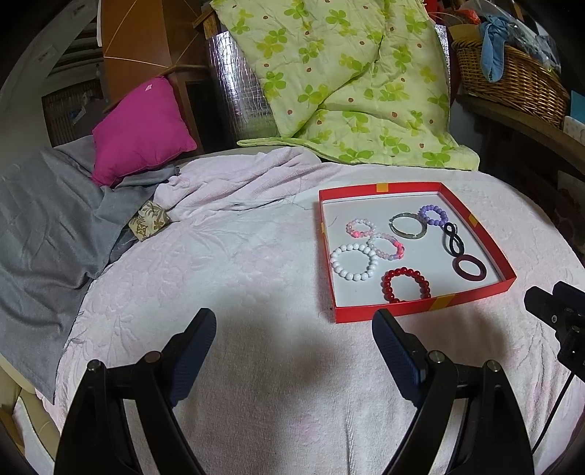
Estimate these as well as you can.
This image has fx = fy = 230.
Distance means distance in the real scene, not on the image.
distance from the spot at pixel (231,399) to the spot at pixel (175,398) is roughly 15.9 centimetres
distance from the spot at pixel (111,350) to the spot at pixel (445,234) is roughly 56.0 centimetres
distance from the spot at pixel (337,391) to the spot at pixel (381,140) is roughly 71.8 centimetres
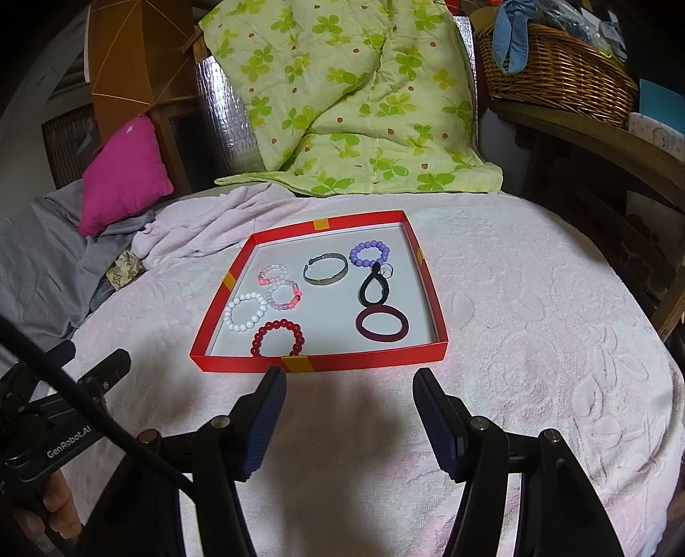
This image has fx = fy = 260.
distance from the spot at pixel (461,341) to the spot at pixel (514,144) is roughly 93.4 centimetres
distance from the spot at pixel (445,176) to the spot at pixel (540,373) is roughly 50.8 centimetres
distance from the spot at pixel (222,316) to the spot at pixel (402,239) is roughly 27.8 centimetres
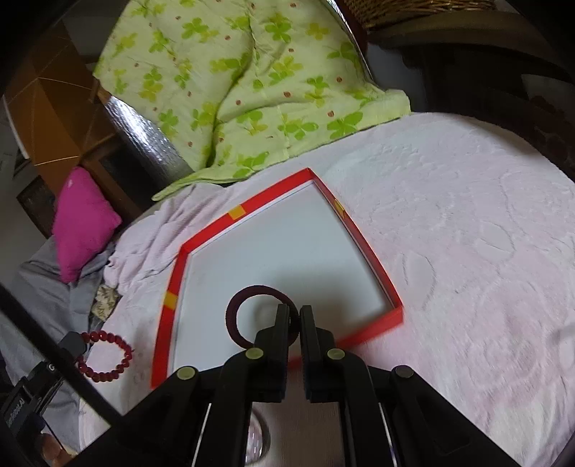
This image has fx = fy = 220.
distance from the spot at pixel (105,298) to the spot at pixel (254,365) is roughly 69.5 centimetres
distance from the spot at pixel (254,380) to the spot at pixel (222,76) is roughly 78.1 centimetres
distance from the spot at pixel (451,161) to the spot at pixel (310,83) is roughly 47.8 centimetres
